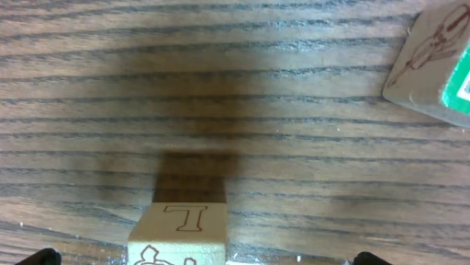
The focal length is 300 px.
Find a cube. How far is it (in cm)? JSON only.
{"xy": [177, 239], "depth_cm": 8.2}
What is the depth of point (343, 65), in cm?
10.1
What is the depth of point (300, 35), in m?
0.10
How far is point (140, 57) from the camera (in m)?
0.10
